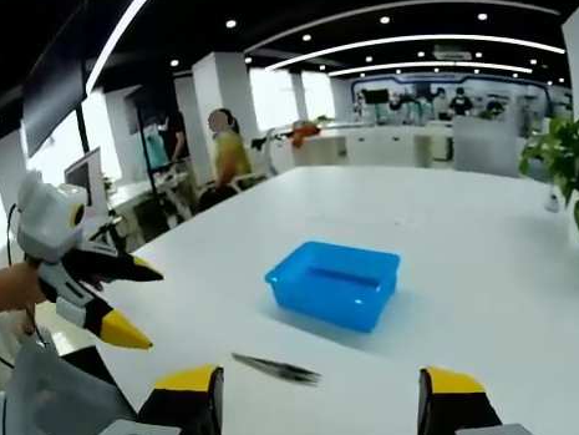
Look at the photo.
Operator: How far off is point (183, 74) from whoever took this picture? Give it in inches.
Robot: 163.2
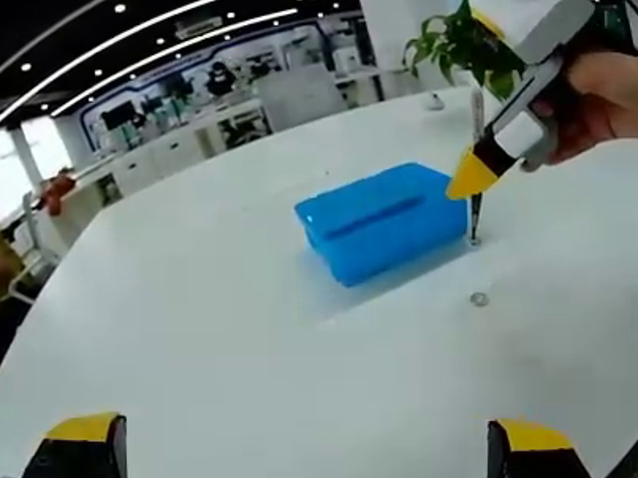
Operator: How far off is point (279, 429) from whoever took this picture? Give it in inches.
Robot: 8.1
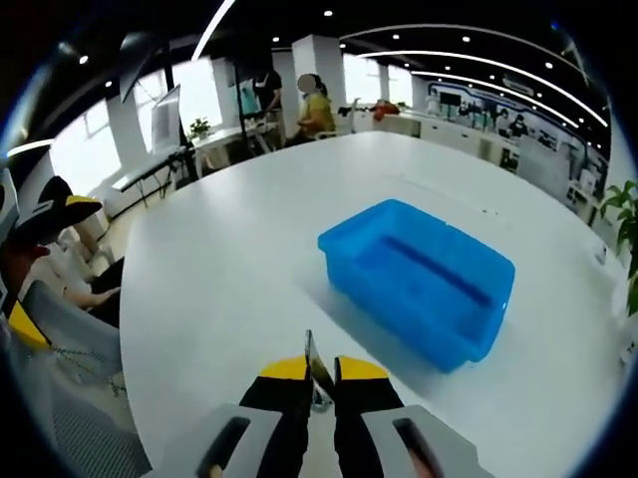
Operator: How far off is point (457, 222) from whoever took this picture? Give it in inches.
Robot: 11.4
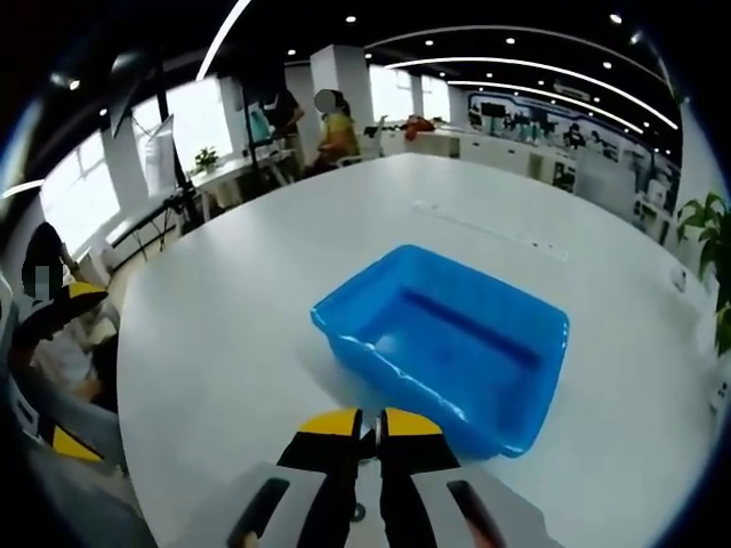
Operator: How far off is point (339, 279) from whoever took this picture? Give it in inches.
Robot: 11.3
